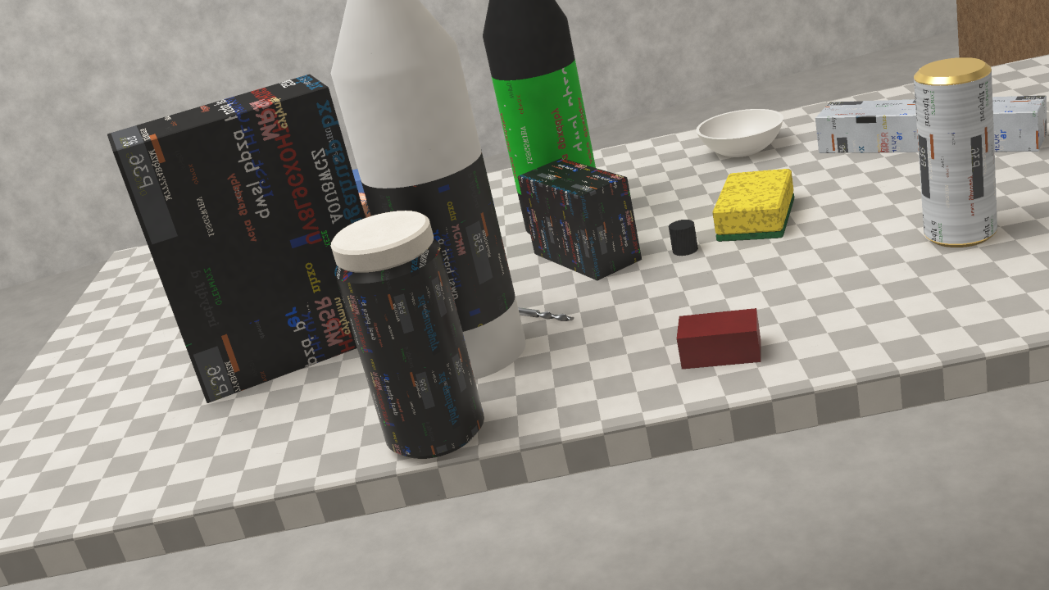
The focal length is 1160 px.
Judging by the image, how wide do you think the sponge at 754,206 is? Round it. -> 7 centimeters
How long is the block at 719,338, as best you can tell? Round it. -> 6 centimeters
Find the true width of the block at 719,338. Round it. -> 4 centimeters
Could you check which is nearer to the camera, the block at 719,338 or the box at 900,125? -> the block
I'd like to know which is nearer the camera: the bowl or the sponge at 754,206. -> the sponge
